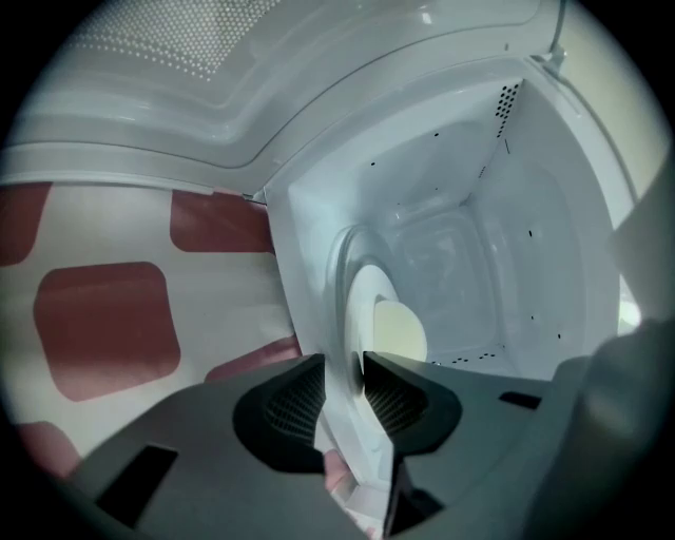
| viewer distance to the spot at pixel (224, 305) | 0.093 m |
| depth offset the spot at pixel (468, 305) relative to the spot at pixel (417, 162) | 0.110 m |
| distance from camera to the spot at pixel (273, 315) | 0.122 m |
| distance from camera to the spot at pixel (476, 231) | 0.227 m |
